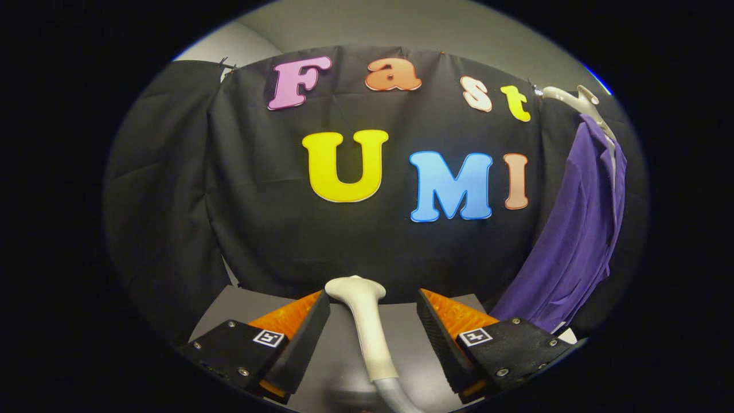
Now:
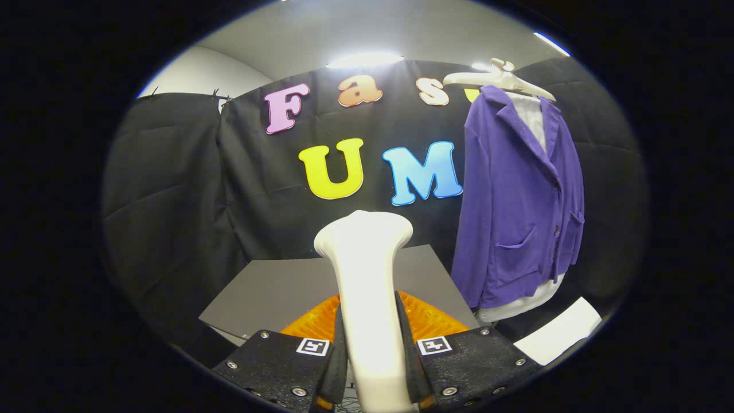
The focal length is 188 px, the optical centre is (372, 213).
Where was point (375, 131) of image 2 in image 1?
[404, 126]
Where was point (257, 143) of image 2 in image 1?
[254, 119]
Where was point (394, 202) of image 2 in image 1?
[414, 217]
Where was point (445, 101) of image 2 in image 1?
[488, 107]
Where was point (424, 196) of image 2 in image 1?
[449, 215]
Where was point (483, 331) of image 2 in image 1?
on the gripper
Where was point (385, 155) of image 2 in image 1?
[413, 158]
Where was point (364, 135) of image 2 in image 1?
[391, 128]
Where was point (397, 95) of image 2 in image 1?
[436, 89]
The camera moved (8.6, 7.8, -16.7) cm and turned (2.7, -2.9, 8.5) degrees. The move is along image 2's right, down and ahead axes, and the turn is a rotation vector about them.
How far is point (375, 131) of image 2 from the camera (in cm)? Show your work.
Same point in image 1: (404, 126)
Lens distortion: too large to triangulate
Depth by eye ≈ 82.6 cm
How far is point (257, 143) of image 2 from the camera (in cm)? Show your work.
Same point in image 1: (254, 119)
Lens distortion: too large to triangulate
Depth by eye ≈ 73.6 cm
